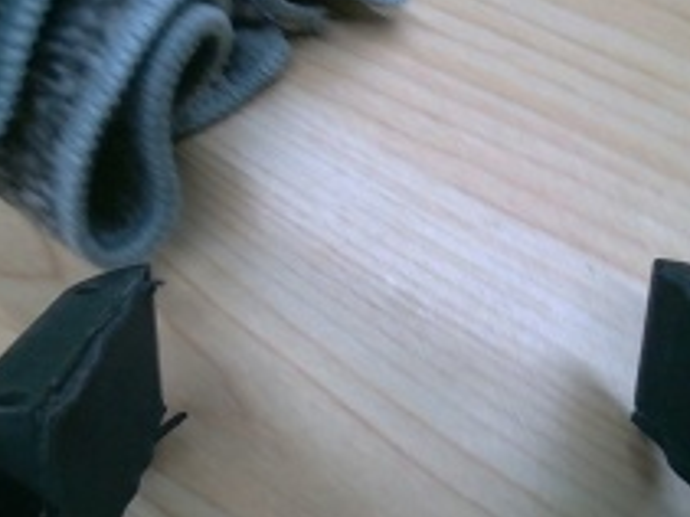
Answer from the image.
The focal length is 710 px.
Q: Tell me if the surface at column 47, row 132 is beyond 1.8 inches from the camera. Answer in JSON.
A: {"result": true}
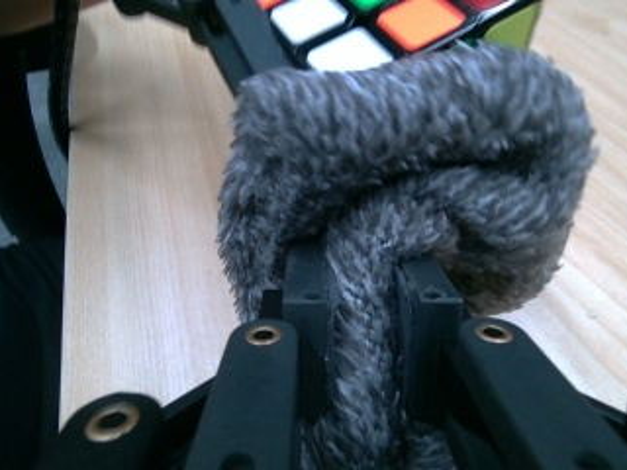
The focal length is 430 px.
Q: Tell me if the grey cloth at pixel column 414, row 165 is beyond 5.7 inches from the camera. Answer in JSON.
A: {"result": false}
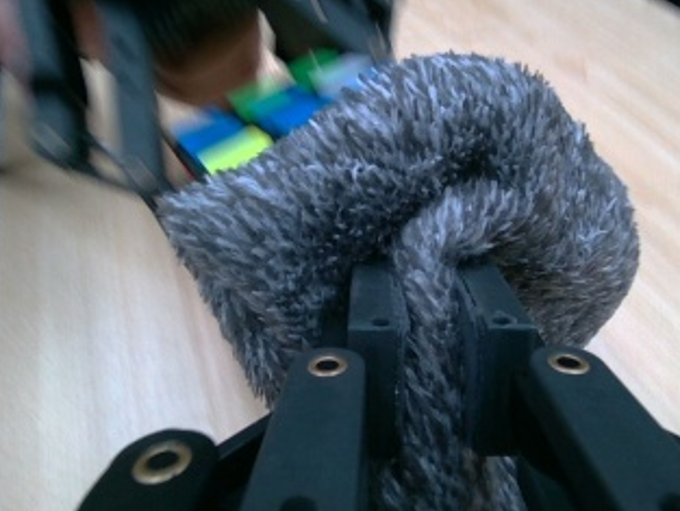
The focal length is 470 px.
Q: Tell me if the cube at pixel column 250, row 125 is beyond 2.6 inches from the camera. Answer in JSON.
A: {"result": true}
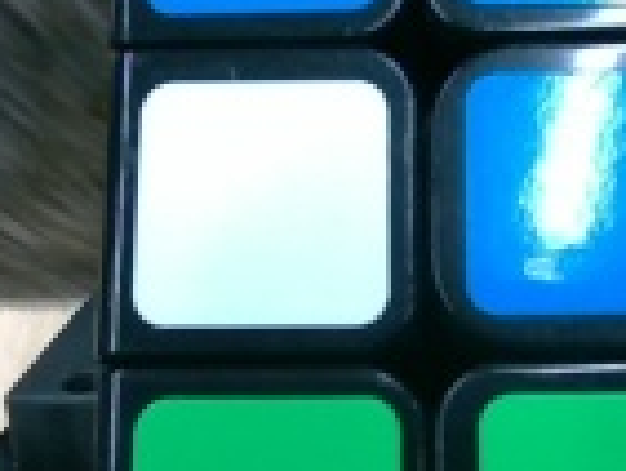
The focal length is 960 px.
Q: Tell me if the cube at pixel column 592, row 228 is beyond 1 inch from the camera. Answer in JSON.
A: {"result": true}
